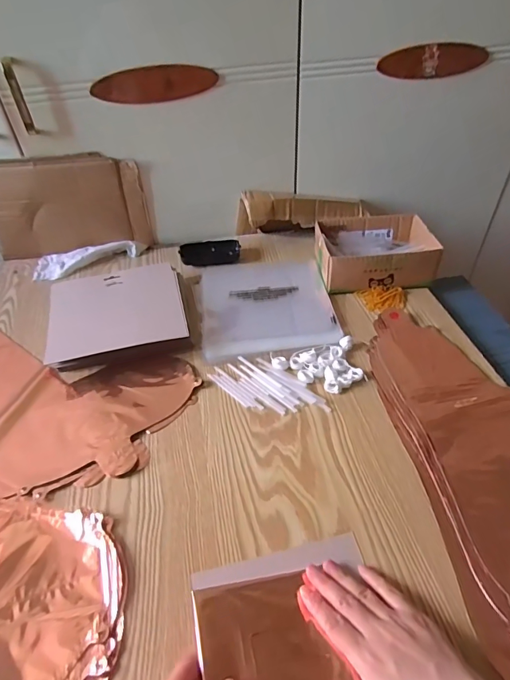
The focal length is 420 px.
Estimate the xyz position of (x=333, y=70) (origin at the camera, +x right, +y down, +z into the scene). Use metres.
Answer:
(0.133, -0.453, 0.708)

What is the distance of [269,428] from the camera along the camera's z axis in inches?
20.55

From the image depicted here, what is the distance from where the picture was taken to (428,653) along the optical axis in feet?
1.070

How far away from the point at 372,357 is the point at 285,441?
7.19 inches

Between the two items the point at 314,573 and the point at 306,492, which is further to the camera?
the point at 306,492

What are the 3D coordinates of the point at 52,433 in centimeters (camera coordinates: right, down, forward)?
(-25.3, 11.7, 52.5)

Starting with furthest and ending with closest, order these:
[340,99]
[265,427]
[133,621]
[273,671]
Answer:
[340,99] → [265,427] → [133,621] → [273,671]

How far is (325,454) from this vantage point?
0.492m

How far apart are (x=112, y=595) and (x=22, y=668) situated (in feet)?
0.273

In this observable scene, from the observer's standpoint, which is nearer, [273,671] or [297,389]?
[273,671]

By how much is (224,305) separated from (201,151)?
531mm

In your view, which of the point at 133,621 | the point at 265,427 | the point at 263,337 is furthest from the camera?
the point at 263,337

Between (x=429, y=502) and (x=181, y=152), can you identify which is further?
(x=181, y=152)

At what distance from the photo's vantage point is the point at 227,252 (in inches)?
31.14

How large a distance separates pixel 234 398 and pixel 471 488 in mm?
294

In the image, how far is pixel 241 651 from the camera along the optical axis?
343mm

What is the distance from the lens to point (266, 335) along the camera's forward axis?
2.090 ft

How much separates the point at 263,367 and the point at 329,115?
19.45 inches

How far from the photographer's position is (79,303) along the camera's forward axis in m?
0.656

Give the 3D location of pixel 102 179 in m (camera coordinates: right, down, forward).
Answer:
(-0.268, -0.283, 0.739)

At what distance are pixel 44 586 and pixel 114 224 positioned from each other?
0.620 metres

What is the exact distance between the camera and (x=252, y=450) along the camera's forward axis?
50.0 centimetres

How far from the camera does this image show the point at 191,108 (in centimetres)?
95.7
